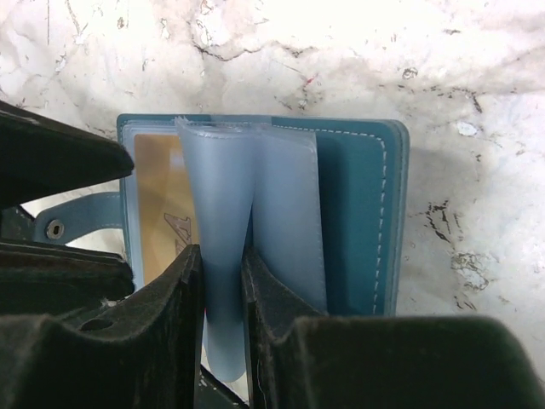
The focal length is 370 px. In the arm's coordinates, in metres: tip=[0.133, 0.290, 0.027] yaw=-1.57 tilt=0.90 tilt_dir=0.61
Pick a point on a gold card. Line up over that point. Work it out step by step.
Gold card: at (169, 229)
Where the gripper would land: (222, 253)
Offset right in the picture: about -0.030 m
Offset up in the picture: about 0.005 m
Picture right, in the arm's axes = (cos(yaw), sin(yaw)) = (cos(-1.57), sin(-1.57)) = (0.001, -1.000)
Picture up, in the arm's axes = (-sin(yaw), cos(yaw)) = (1.000, 0.001)
Move = offset right * picture right + offset up * picture up = -0.030 * (0.001, -1.000) + 0.005 * (1.000, 0.001) = (0.005, 0.030) m
Goal = tip + move = (0.133, 0.290) + (0.005, 0.030) = (0.138, 0.320) m
Length of the move = sqrt(0.005^2 + 0.030^2) = 0.030 m
Lined up already (within 0.02 m)? 0.030 >= 0.02, so no
